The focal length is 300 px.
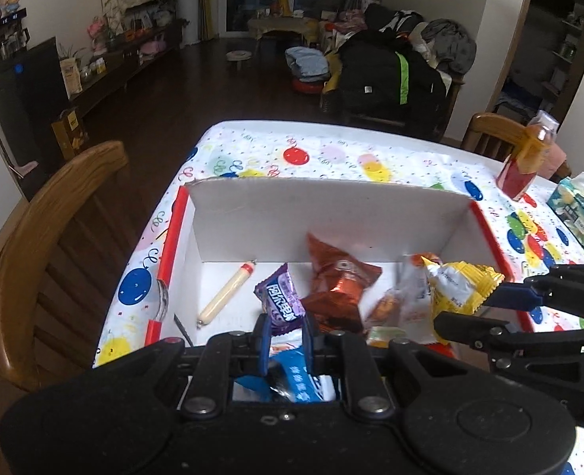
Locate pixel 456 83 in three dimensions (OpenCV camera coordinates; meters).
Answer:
(1.118, -1.063, 1.585)

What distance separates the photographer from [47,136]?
136.0cm

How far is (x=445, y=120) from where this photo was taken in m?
1.775

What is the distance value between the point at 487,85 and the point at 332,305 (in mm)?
2281

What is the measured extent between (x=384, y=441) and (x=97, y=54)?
318.8 cm

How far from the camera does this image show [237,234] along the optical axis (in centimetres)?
27.5

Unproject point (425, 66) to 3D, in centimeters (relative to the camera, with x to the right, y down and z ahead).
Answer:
(83.7, -108.4, 149.1)

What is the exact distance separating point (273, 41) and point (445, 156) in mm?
3406

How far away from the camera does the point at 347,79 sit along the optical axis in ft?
5.214

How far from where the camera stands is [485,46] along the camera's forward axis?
4.511 ft

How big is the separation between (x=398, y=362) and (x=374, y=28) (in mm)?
3797

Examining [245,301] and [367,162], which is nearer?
[245,301]

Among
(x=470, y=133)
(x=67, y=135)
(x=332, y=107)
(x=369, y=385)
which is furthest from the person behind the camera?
(x=332, y=107)

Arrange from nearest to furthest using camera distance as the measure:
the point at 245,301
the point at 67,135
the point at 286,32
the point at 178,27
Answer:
the point at 245,301, the point at 67,135, the point at 286,32, the point at 178,27

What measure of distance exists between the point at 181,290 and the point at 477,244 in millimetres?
266

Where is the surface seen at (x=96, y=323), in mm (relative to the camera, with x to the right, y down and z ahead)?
(-347, 148, 426)

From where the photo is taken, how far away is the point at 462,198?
0.828 feet

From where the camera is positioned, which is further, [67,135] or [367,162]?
[67,135]

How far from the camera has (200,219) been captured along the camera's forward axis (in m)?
0.257

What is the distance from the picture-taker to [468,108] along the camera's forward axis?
1.777 metres

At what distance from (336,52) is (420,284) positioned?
2.230 m

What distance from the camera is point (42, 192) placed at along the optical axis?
0.317 metres
